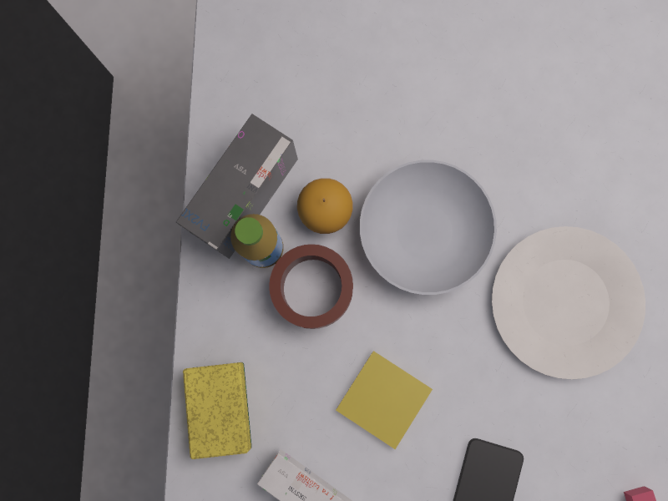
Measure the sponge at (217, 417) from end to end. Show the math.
Physical size: about 10.9 cm
Edge pixels: (212, 365), (221, 455)
Apparent size = sqrt((221 - 212)^2 + (455 - 365)^2) = 90 px
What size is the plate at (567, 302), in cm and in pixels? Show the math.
Physical size: about 19.3 cm
Edge pixels: (492, 302), (645, 302)
Apparent size = 645 - 492 = 153 px
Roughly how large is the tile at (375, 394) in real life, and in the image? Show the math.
Physical size: about 8.8 cm
Edge pixels: (354, 380), (413, 419)
Apparent size = sqrt((413 - 354)^2 + (419 - 380)^2) = 71 px
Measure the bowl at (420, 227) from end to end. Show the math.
Physical size: about 17.1 cm
Edge pixels: (360, 227), (496, 227)
Apparent size = 496 - 360 = 136 px
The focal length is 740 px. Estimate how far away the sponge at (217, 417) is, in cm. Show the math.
Distance = focal length * physical size / apparent size = 740 * 10.9 / 90 = 89.6 cm
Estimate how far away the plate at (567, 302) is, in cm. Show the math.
Distance = focal length * physical size / apparent size = 740 * 19.3 / 153 = 93.3 cm
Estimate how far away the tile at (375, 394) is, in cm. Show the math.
Distance = focal length * physical size / apparent size = 740 * 8.8 / 71 = 91.7 cm
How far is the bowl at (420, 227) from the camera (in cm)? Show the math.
Distance = focal length * physical size / apparent size = 740 * 17.1 / 136 = 93.0 cm
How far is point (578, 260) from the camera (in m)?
0.952
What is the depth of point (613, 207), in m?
0.964
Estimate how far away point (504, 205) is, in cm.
96.7
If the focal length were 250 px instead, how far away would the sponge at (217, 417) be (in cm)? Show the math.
Distance = focal length * physical size / apparent size = 250 * 10.9 / 90 = 30.3 cm
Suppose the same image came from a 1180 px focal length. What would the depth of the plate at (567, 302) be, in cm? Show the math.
Distance = focal length * physical size / apparent size = 1180 * 19.3 / 153 = 148.8 cm
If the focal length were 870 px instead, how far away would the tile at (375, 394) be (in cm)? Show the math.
Distance = focal length * physical size / apparent size = 870 * 8.8 / 71 = 107.8 cm
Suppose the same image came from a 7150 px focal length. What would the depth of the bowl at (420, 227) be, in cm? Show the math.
Distance = focal length * physical size / apparent size = 7150 * 17.1 / 136 = 899.0 cm
